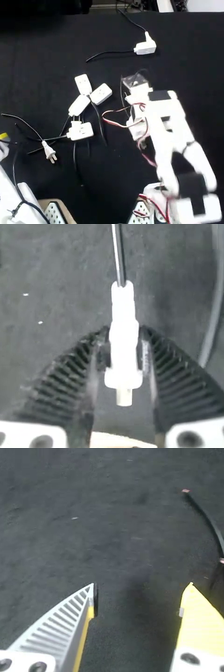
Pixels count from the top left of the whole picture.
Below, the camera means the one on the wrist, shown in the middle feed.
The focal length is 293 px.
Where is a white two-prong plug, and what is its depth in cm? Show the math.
Pixel: (122, 336)
Opposite edges: (121, 406), (130, 281)
Span in pixels = sqrt((130 - 121)^2 + (406 - 281)^2) = 125 px
Physical span: about 5.3 cm
Depth = focal length * physical span / span in pixels = 293 * 5.3 / 125 = 12.4 cm
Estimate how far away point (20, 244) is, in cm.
13.2
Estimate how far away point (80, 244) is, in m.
0.130
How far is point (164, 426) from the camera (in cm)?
8.0
